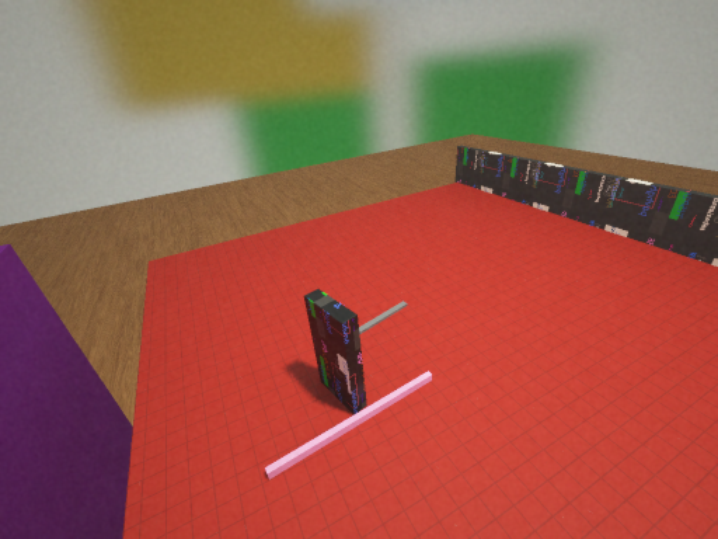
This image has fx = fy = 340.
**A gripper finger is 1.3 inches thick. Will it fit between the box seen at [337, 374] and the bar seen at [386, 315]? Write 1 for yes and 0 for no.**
1

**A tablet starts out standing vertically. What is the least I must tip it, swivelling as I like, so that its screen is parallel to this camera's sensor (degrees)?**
30

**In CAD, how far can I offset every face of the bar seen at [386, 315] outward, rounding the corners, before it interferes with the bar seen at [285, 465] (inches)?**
5.2

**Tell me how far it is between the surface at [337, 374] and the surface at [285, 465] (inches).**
4.6

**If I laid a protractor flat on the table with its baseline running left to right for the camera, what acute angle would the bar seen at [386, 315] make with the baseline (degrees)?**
39

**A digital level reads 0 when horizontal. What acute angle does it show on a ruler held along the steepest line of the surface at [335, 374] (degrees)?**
90

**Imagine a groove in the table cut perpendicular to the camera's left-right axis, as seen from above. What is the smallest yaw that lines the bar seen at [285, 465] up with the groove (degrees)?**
61

